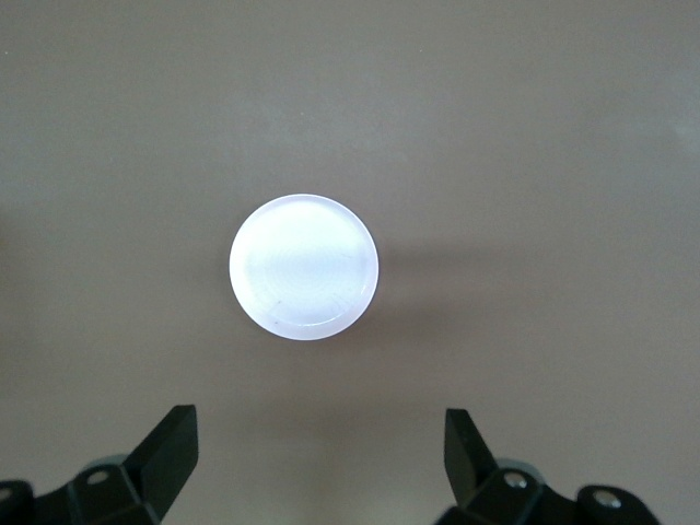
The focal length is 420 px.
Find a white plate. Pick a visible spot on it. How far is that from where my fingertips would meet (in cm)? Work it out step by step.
Where the fingertips would meet: pixel (324, 418), depth ≈ 16.4 cm
White plate: pixel (304, 266), depth ≈ 53.8 cm
Ahead = object depth - fingertip depth = 53.8 - 16.4 = 37.4 cm
Right of the fingertips ≈ -5.0 cm
Down from the fingertips ≈ -5.7 cm
Straight-line distance = √(ahead² + right² + down²) = √(37.4² + (-5.0)² + (-5.7)²) = 38.2 cm
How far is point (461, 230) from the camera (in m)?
0.538
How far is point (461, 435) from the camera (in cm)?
12.6
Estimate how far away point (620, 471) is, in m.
0.597
